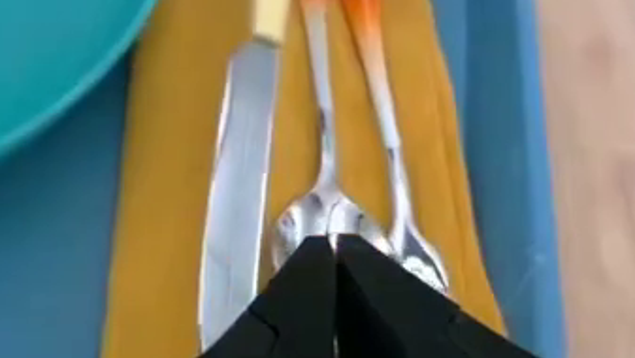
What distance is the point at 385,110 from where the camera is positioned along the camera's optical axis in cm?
21.9

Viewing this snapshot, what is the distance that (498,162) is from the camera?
223 millimetres

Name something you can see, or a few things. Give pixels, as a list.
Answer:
- blade (234,191)

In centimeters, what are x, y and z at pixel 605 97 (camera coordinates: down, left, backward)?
(-3.8, -13.0, -28.5)

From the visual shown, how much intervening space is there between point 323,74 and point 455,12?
0.090m

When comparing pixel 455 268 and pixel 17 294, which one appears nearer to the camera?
pixel 17 294

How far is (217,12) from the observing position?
22.3 cm

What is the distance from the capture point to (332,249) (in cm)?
9.7

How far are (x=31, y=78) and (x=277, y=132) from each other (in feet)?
0.267

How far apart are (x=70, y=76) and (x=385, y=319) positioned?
0.143 metres

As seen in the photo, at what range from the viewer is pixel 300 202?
0.193m

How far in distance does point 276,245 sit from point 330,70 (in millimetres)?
76

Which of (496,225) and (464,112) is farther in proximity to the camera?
(464,112)

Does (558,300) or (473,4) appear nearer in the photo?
(558,300)

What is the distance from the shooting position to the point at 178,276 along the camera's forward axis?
0.172 m

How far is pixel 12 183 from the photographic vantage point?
6.87 inches

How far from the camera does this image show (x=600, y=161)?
0.263 meters

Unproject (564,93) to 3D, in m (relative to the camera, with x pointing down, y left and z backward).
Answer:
(-0.038, -0.109, -0.277)
